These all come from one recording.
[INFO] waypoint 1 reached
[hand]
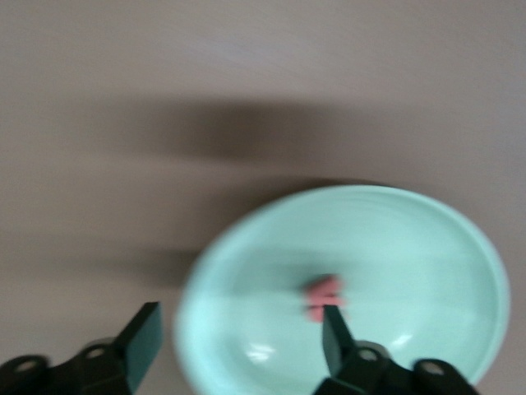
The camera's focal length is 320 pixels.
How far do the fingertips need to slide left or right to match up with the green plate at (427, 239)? 4.3 inches right
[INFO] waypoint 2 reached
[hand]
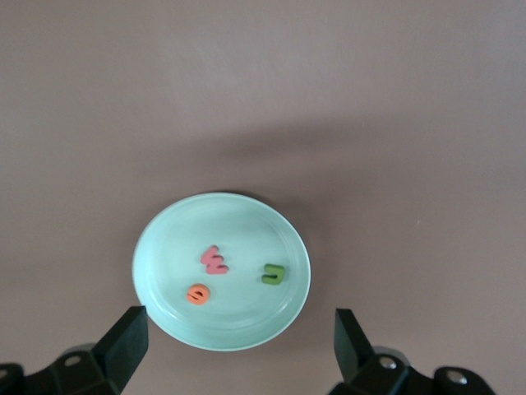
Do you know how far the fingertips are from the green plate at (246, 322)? 9.7 inches
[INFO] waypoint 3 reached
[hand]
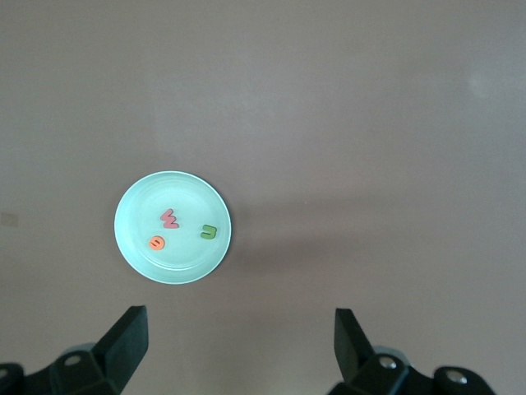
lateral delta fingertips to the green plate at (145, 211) 7.7 inches left
